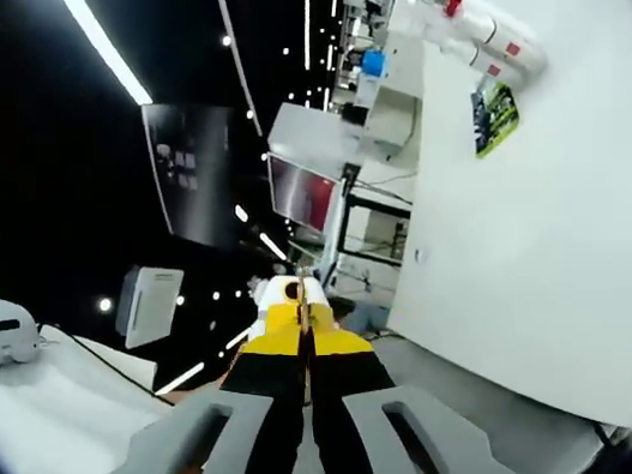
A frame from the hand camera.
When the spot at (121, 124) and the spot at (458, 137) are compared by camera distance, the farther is the spot at (121, 124).
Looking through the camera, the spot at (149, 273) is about 2.18m away.
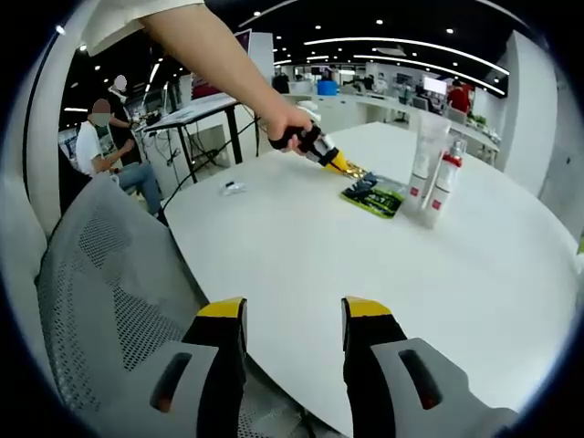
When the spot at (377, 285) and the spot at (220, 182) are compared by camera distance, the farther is the spot at (220, 182).
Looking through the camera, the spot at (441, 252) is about 0.24m away.
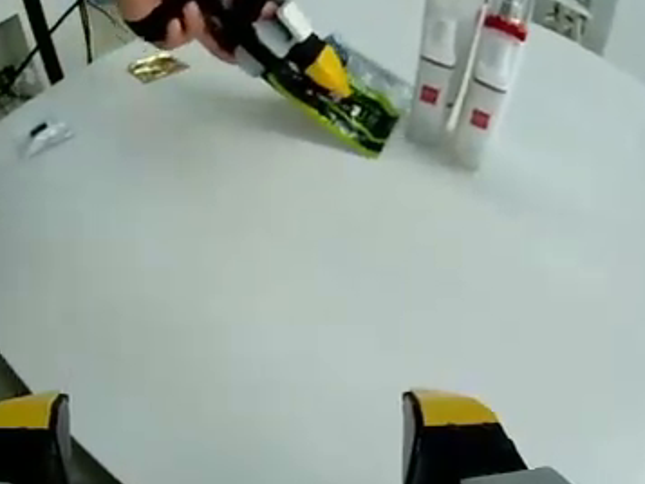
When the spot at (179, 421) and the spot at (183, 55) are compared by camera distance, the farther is the spot at (183, 55).
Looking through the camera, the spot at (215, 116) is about 0.33m away.
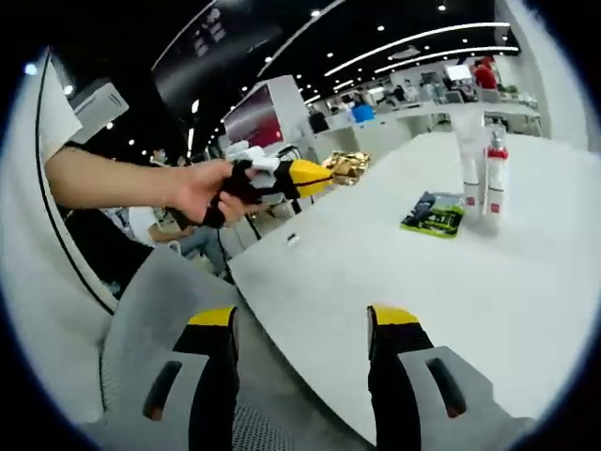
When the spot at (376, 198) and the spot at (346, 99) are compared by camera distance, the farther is the spot at (346, 99).
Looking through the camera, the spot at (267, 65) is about 3.19m away.
